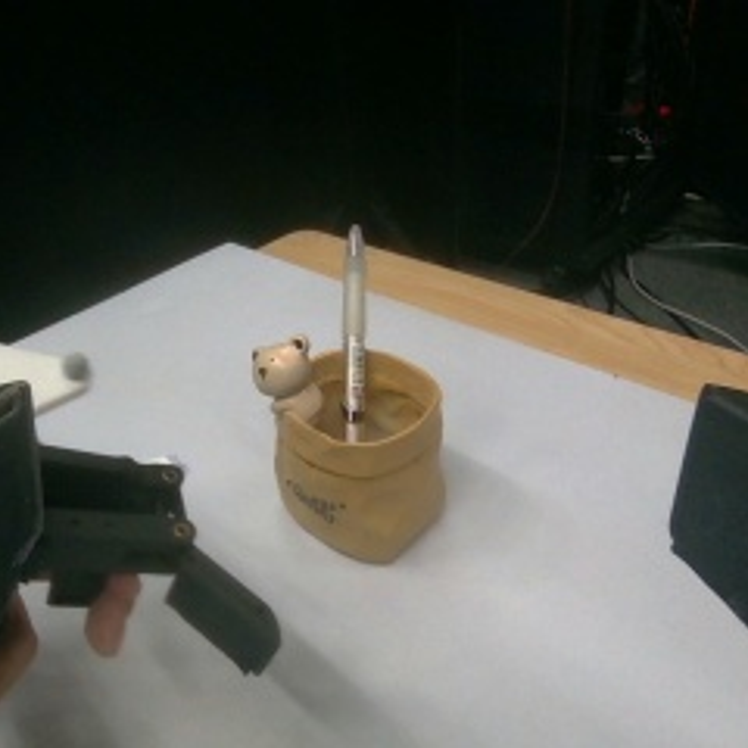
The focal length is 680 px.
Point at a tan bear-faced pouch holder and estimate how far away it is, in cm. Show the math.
Position in the image: (356, 487)
Edge pixels: (275, 460), (437, 454)
Apparent span = sqrt((437 - 275)**2 + (460 - 454)**2) = 162 px
Actual span ~ 7.6 cm
Distance = focal length * actual span / apparent span = 680 * 7.6 / 162 = 31.9 cm
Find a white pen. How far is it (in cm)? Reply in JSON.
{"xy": [353, 291], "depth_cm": 32.8}
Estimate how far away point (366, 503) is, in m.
0.301
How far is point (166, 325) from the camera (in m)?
0.555
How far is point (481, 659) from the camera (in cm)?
27.6
